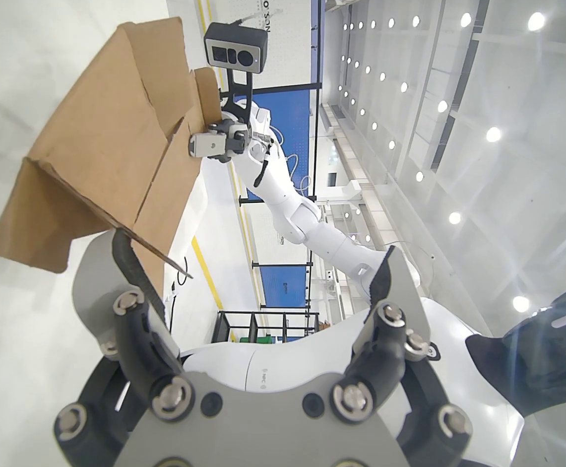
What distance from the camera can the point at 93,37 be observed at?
0.27 metres

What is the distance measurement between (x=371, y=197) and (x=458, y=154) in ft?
6.89

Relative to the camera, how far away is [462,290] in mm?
3844

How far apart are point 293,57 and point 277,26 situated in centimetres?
31.8

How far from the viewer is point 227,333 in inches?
101.92

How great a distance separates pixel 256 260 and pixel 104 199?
4.08 m

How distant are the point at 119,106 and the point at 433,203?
5151mm

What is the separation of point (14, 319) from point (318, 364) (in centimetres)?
44.0

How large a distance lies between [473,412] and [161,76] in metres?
0.52

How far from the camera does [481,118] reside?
354.3 centimetres

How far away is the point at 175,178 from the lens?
19.9cm

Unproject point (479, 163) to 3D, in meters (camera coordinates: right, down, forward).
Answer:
(2.929, -1.050, 3.606)

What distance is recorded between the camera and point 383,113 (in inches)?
220.43

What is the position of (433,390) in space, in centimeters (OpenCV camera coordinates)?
(4.4, 4.6, 6.8)

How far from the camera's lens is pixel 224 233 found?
283.1cm

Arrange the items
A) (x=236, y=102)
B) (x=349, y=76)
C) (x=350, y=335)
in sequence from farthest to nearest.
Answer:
1. (x=349, y=76)
2. (x=350, y=335)
3. (x=236, y=102)

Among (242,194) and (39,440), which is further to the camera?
(242,194)

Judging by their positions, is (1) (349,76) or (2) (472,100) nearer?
(2) (472,100)

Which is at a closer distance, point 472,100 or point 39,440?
point 39,440

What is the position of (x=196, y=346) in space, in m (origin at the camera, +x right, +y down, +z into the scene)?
(-0.738, 0.960, 1.943)

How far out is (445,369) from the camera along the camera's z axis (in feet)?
1.15

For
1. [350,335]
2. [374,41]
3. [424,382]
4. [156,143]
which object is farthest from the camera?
[374,41]

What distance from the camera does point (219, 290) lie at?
255.6cm
